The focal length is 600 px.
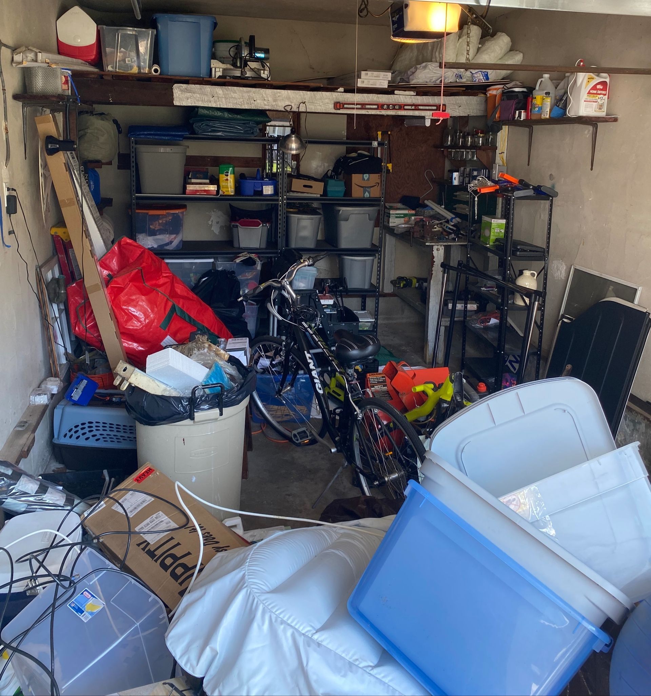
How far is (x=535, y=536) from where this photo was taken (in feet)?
3.38

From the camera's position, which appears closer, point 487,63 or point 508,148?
point 487,63

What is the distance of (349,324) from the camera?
4254mm

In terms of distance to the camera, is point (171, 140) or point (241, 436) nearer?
point (241, 436)

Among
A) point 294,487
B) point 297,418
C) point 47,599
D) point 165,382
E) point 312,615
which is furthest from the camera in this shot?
point 297,418

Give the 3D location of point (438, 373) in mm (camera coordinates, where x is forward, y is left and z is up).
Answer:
(3100, -583, -129)

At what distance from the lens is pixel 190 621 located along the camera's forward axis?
1324 millimetres

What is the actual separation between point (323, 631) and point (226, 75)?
3.69m

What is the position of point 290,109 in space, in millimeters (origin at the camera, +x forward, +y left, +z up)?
(4215, 246, 1674)

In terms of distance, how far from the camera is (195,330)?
342cm

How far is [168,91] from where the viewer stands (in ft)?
13.1

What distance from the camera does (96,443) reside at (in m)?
2.80

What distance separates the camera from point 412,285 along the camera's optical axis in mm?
5277

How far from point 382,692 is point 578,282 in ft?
9.93

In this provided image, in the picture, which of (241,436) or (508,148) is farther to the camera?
(508,148)

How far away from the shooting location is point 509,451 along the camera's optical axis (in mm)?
1438

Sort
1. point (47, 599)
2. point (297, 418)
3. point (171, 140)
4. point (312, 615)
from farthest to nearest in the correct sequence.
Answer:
point (171, 140) > point (297, 418) > point (47, 599) > point (312, 615)

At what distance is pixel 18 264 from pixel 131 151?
189 centimetres

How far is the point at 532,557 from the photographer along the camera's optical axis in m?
1.04

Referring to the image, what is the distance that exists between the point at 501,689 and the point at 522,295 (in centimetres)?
271

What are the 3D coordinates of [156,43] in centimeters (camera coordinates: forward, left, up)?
(400, 112, 202)

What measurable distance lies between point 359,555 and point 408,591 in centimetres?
38

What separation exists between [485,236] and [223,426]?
248cm
